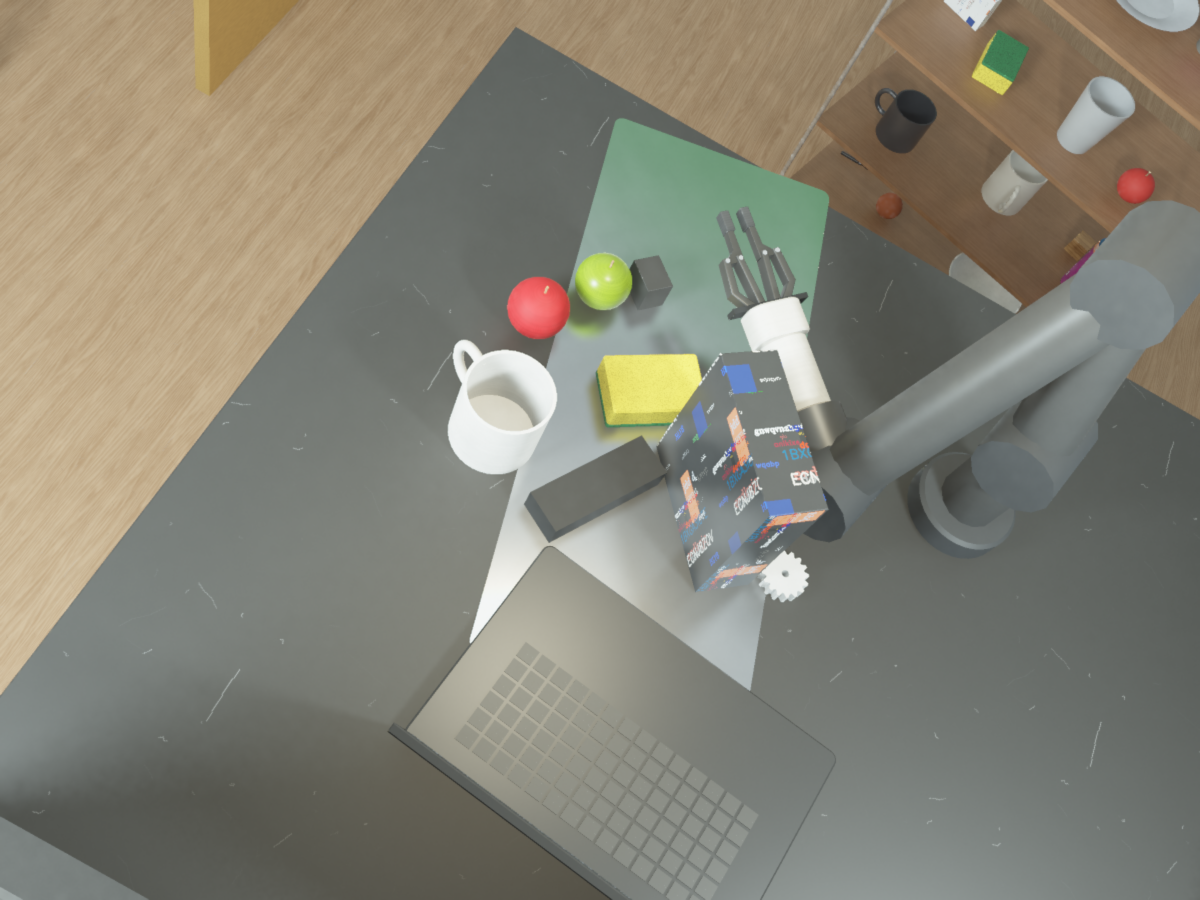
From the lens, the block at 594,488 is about 4 ft away.
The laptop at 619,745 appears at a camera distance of 4 ft.
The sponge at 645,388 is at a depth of 4 ft.
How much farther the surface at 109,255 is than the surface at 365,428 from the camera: 3 ft.
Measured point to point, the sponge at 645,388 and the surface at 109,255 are 5 ft apart.
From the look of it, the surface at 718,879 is 4 ft from the camera.
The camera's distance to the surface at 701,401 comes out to 4 ft.
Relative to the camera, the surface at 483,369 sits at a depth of 4 ft.
